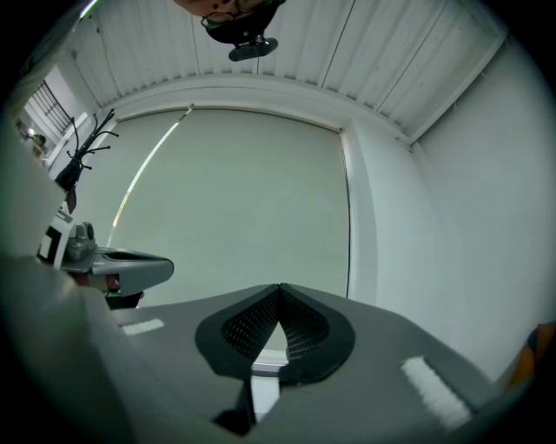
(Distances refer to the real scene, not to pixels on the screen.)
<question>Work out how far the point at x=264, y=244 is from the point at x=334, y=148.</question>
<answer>approx. 108.9 centimetres</answer>
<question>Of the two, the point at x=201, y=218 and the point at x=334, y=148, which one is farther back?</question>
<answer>the point at x=334, y=148</answer>
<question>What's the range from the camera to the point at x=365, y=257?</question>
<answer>approx. 67.3 centimetres</answer>
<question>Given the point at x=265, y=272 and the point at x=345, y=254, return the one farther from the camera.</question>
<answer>the point at x=345, y=254</answer>
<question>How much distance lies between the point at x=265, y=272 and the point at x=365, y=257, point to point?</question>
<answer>approx. 58.2 centimetres</answer>
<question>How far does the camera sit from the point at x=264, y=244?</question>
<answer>approx. 72.1 centimetres</answer>
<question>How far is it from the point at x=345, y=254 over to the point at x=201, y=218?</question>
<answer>approx. 91.9 centimetres</answer>
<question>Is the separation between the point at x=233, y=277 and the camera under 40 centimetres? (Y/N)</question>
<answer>N</answer>
